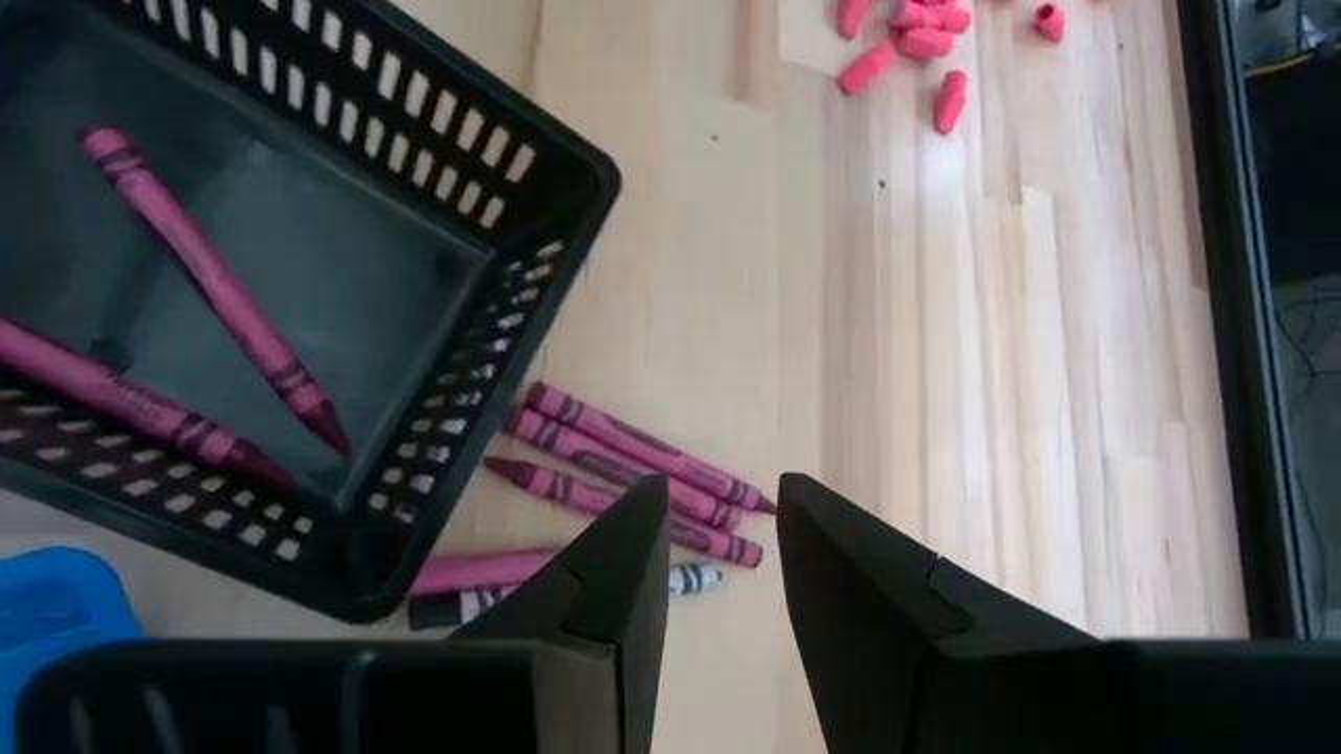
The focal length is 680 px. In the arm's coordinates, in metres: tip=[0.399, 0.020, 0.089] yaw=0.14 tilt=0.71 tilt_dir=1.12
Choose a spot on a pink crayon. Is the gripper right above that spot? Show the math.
Pink crayon: pixel (53, 367)
Going straight down, the gripper lands at: (564, 509)
Gap right in the picture ≈ -0.116 m
Gap up in the picture ≈ 0.028 m
Picture right, in the arm's axes = (cos(yaw), sin(yaw)) = (cos(0.14), sin(0.14)) = (0.990, 0.140)
Picture up, in the arm's axes = (-sin(yaw), cos(yaw)) = (-0.140, 0.990)
Move = gap right · picture right + gap up · picture up = -0.116 · (0.990, 0.140) + 0.028 · (-0.140, 0.990) = (-0.119, 0.011) m
Goal = tip + move = (0.399, 0.020) + (-0.119, 0.011) = (0.280, 0.031) m
Distance to move = √((-0.119)² + 0.011²) = 0.120 m
Lined up (within 0.02 m)? 0.120 ≥ 0.02, so no
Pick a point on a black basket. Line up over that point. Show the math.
Black basket: pixel (487, 181)
Going straight down, the gripper lands at: (564, 509)
Gap right in the picture ≈ -0.031 m
Gap up in the picture ≈ 0.082 m
Picture right, in the arm's axes = (cos(yaw), sin(yaw)) = (cos(0.14), sin(0.14)) = (0.990, 0.140)
Picture up, in the arm's axes = (-sin(yaw), cos(yaw)) = (-0.140, 0.990)
Move = gap right · picture right + gap up · picture up = -0.031 · (0.990, 0.140) + 0.082 · (-0.140, 0.990) = (-0.042, 0.077) m
Goal = tip + move = (0.399, 0.020) + (-0.042, 0.077) = (0.357, 0.097) m
Distance to move = √((-0.042)² + 0.077²) = 0.088 m
Lined up before moving (within 0.02 m)? 0.088 ≥ 0.02, so no
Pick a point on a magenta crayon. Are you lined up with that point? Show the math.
Magenta crayon: pixel (118, 158)
Going straight down, the gripper lands at: (564, 509)
Gap right in the picture ≈ -0.112 m
Gap up in the picture ≈ 0.079 m
Picture right, in the arm's axes = (cos(yaw), sin(yaw)) = (cos(0.14), sin(0.14)) = (0.990, 0.140)
Picture up, in the arm's axes = (-sin(yaw), cos(yaw)) = (-0.140, 0.990)
Move = gap right · picture right + gap up · picture up = -0.112 · (0.990, 0.140) + 0.079 · (-0.140, 0.990) = (-0.122, 0.063) m
Goal = tip + move = (0.399, 0.020) + (-0.122, 0.063) = (0.277, 0.083) m
Distance to move = √((-0.122)² + 0.063²) = 0.137 m
Lined up (within 0.02 m)? 0.137 ≥ 0.02, so no
